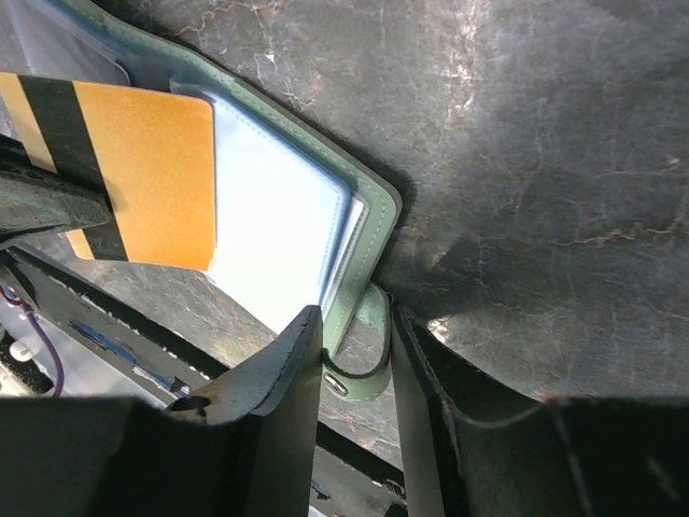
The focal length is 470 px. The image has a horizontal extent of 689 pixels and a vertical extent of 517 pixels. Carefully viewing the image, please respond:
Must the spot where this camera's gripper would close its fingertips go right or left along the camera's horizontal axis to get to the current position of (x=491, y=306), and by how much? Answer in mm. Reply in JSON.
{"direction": "right", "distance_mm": 35}

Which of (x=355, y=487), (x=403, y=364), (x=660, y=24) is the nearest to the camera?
(x=660, y=24)

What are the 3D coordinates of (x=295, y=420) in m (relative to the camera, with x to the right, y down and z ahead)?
(-0.009, 0.029, 0.083)

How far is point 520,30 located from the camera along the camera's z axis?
0.264ft

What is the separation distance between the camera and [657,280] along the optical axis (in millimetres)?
93

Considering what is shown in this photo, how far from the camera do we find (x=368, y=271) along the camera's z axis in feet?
0.45

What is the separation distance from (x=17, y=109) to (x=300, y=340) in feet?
0.34

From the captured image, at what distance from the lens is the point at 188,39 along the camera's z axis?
0.13 metres

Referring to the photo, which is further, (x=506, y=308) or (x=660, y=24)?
(x=506, y=308)

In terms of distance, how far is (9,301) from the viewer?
57.3 centimetres

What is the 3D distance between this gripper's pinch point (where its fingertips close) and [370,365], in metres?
0.04

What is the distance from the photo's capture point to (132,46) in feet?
0.45

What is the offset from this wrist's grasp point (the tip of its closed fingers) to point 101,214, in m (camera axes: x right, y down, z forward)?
(-0.088, -0.033, 0.013)

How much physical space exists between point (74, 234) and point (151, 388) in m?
0.30

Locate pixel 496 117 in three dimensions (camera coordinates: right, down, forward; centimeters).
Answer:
(3.1, -2.8, 9.2)

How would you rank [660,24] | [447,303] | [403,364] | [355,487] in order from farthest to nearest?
1. [355,487]
2. [447,303]
3. [403,364]
4. [660,24]

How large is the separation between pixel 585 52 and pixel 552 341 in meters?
0.07

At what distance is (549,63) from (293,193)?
0.08 metres

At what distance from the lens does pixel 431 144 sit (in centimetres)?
10.5

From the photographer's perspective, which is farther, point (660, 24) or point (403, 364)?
point (403, 364)

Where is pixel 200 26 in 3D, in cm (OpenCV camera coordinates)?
(-3.8, -6.2, 12.5)

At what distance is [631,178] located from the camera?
8.4 cm

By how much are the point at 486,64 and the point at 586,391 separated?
90 millimetres

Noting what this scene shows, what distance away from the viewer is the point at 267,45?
11.6cm

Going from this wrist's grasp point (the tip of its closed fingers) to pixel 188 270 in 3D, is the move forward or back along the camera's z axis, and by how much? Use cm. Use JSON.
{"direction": "forward", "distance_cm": 8.0}

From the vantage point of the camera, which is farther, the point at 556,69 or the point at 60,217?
the point at 60,217

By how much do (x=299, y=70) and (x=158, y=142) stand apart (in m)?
0.06
